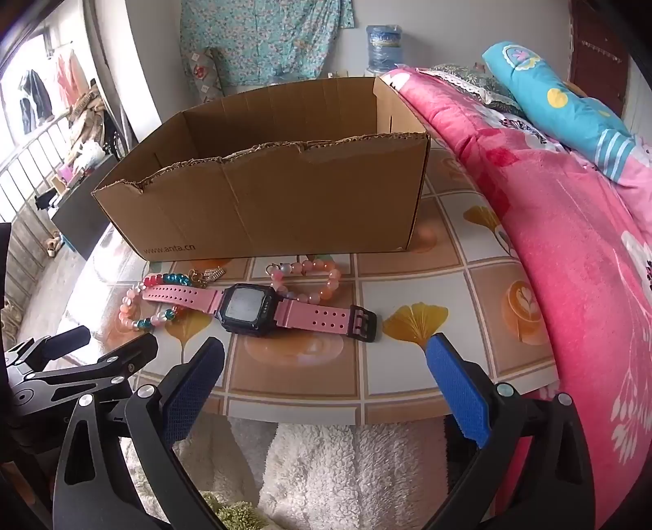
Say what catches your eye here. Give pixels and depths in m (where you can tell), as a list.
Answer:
- table [407,285]: 0.199 m
- pink blanket [571,244]
- multicoloured bead bracelet [138,309]
- white fluffy rug [346,468]: 0.140 m
- open cardboard box [265,203]: 0.182 m
- water jug [383,49]

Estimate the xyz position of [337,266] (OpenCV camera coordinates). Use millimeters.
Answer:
(13, -2, 220)

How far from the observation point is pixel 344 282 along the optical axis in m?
0.209

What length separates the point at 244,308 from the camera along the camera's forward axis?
186 mm

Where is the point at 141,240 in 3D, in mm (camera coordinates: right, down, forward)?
(-200, -32, 222)

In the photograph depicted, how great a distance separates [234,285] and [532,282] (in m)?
0.278

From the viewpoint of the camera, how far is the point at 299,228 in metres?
0.203

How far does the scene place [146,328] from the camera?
7.78 inches

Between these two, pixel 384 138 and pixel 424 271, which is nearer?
pixel 384 138

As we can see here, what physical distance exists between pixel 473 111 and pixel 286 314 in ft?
1.657

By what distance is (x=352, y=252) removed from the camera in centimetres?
22.5

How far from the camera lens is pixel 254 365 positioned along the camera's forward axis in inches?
6.77

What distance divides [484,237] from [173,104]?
206.1 cm

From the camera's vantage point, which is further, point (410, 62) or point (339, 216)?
point (410, 62)

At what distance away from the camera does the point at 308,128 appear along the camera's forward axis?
342mm

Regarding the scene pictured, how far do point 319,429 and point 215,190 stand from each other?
0.650 feet

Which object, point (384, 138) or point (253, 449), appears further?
point (253, 449)

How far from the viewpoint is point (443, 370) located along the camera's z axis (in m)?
0.083
